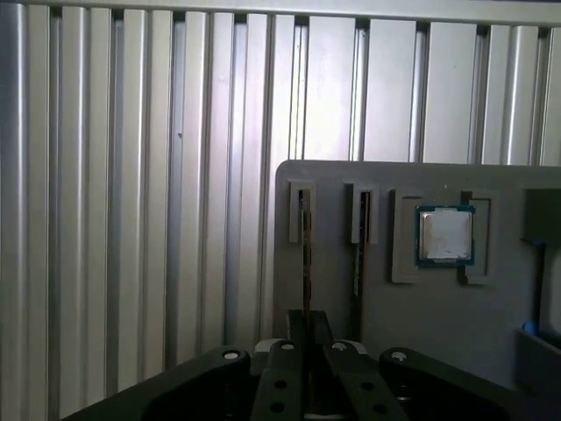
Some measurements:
**I'd like to know the width of the square silver processor chip.
[1] 1.6 cm
[2] 3.3 cm**
2

